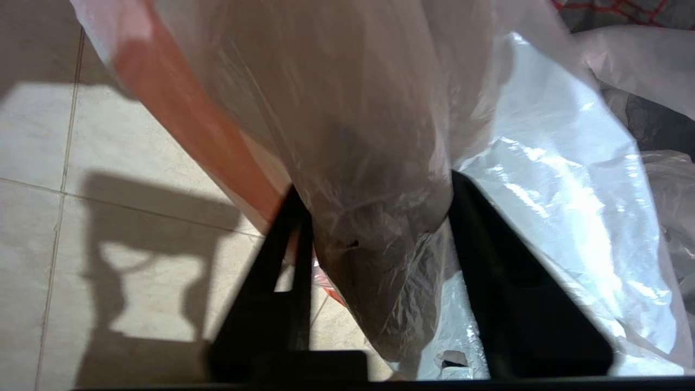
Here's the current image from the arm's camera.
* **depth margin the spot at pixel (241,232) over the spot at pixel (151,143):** 0.071 m
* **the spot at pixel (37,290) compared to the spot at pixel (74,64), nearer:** the spot at pixel (74,64)
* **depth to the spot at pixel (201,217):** 0.375 m
